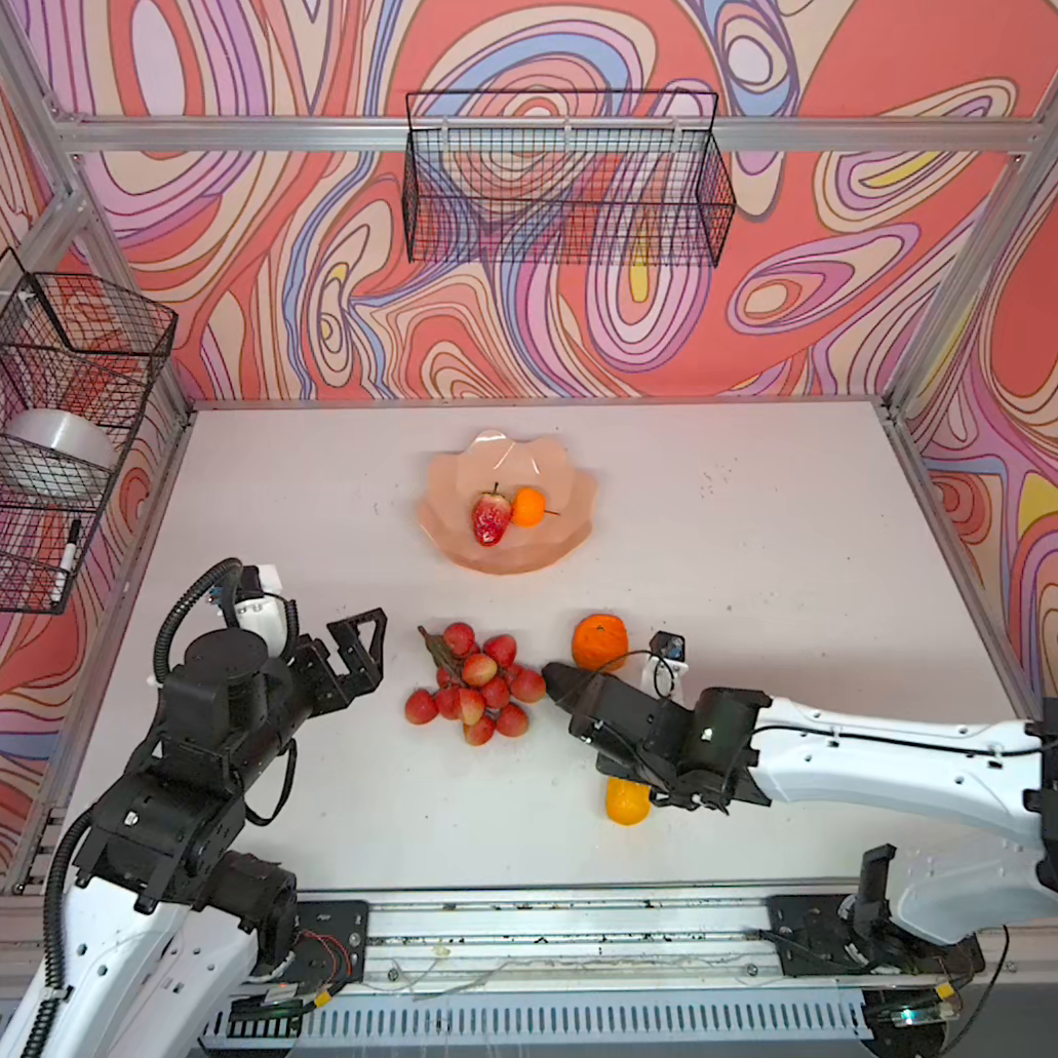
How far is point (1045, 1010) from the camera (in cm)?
71.9
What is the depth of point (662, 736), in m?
0.624
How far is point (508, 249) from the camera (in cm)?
108.8
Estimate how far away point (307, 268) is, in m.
1.093
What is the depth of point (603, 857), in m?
0.802
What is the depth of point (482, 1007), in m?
0.713
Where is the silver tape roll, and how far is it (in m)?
(56, 451), 0.716 m
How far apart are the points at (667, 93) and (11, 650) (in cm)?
101.2
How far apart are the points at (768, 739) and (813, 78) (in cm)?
78.4
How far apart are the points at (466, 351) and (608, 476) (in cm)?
30.7
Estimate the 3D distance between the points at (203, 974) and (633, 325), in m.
0.965
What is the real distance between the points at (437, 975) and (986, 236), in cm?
113.1
